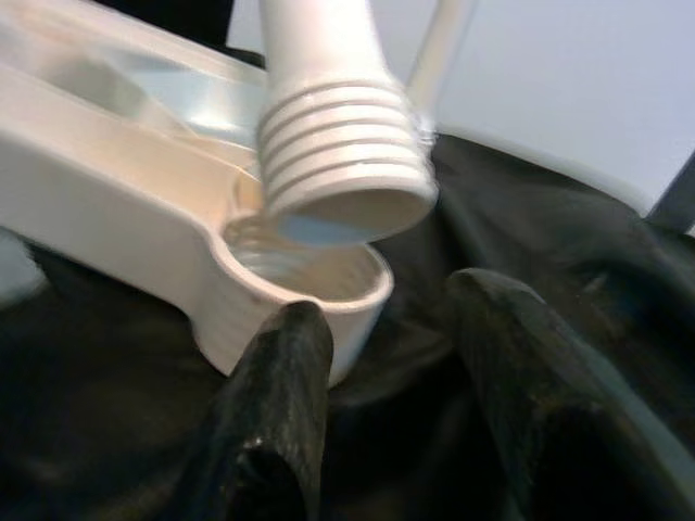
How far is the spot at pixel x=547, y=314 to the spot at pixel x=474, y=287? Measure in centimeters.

1.8cm.

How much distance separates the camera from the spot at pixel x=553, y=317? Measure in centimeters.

7.2cm.

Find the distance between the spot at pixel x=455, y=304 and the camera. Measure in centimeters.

9.4cm.

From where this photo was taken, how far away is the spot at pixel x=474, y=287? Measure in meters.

0.088m.

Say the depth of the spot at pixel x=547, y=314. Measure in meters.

0.072m.

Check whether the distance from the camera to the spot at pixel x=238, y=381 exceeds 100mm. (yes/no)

No.

